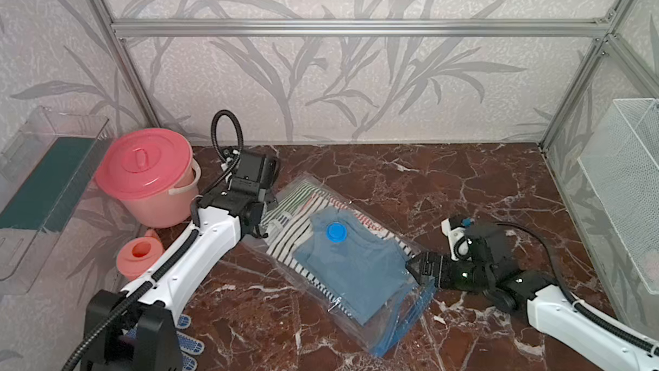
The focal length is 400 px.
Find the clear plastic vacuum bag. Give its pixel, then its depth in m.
(351, 264), 0.916 m
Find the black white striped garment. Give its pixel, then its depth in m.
(281, 237), 0.987 m
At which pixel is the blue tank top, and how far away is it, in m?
(364, 271), 0.918 m
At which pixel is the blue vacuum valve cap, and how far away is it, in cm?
(337, 232), 96.5 cm
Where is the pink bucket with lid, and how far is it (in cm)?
(155, 172), 91.5 cm
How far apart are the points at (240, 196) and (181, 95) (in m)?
0.645
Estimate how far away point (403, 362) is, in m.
0.833
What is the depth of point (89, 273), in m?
0.914
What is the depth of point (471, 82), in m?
1.115
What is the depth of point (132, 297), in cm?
45.0
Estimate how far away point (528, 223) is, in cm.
105.3
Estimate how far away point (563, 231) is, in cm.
104.0
